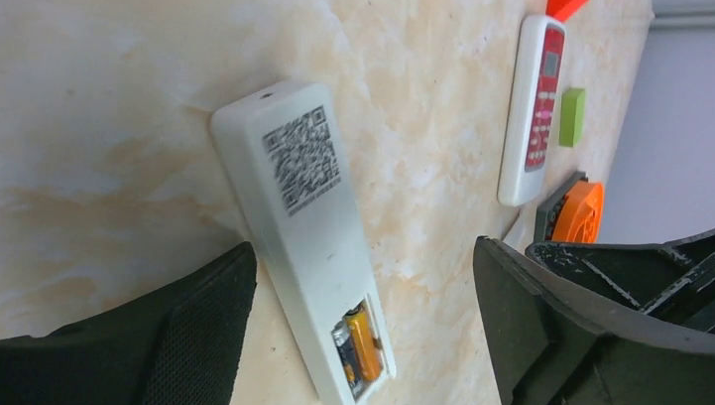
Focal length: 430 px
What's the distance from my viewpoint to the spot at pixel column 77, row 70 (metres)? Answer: That's 0.104 m.
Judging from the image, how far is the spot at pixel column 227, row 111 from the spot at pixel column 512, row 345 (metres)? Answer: I get 0.103 m.
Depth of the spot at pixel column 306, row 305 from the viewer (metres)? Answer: Depth: 0.156 m.
